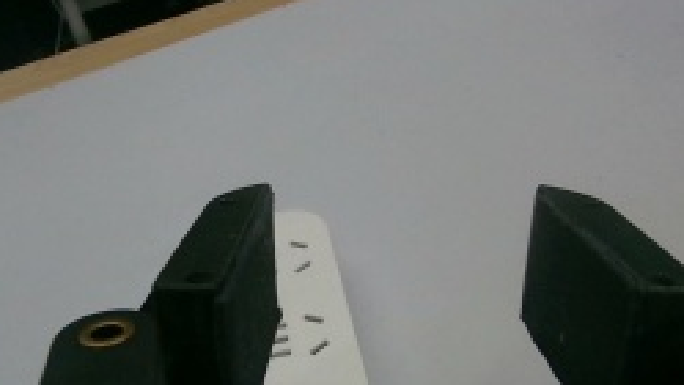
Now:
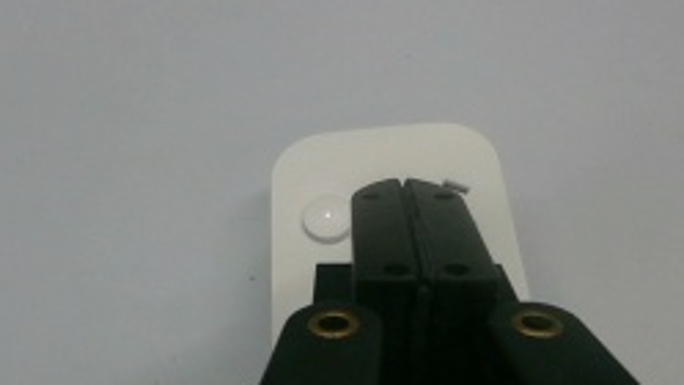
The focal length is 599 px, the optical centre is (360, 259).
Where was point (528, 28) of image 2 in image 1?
[364, 162]
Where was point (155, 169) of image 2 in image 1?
[92, 274]
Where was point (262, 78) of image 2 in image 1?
[174, 209]
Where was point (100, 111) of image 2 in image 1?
[51, 242]
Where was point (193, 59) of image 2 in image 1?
[123, 202]
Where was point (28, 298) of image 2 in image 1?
out of view
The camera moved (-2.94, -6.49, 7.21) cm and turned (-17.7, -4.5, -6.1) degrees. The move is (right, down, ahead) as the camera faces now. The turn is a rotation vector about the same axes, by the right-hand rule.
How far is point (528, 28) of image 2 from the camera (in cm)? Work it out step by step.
Match in image 1: (364, 162)
Lens distortion: small
Corrected for the turn = (364, 162) rotated by (17.7, 4.5, 6.1) degrees = (437, -42)
Shift in x = 437 - 528 = -91 px
Pixels from centre = 437 - 360 = 77 px
Depth = (focal length * move right - pixels from centre * move ahead) / shift = (599 * (-2.94) - 77 * 7.21) / (-91) = (-1761.06 - 555.17) / (-91) = -2316.23 / (-91) = 25.5 cm
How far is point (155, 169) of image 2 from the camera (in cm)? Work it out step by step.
Match in image 1: (92, 274)
Lens distortion: small
Corrected for the turn = (92, 274) rotated by (17.7, 4.5, 6.1) degrees = (146, 60)
Shift in y = 60 - 169 = -109 px
Pixels from centre = 60 - 259 = -199 px
Depth = (focal length * move down - pixels from centre * move ahead) / shift = (599 * (-6.49) - (-199) * 7.21) / (-109) = (-3887.51 - (-1434.79)) / (-109) = -2452.72 / (-109) = 22.5 cm
